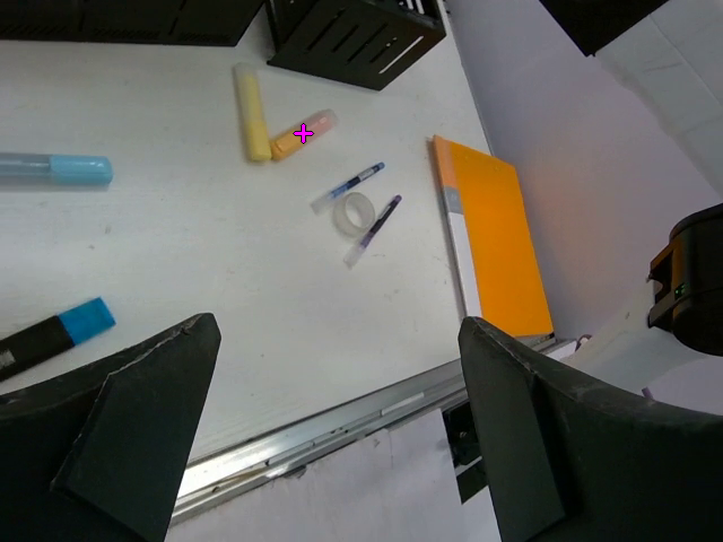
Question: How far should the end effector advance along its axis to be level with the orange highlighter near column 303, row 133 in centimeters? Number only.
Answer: 37.2

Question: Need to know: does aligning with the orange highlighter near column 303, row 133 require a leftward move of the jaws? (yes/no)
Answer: yes

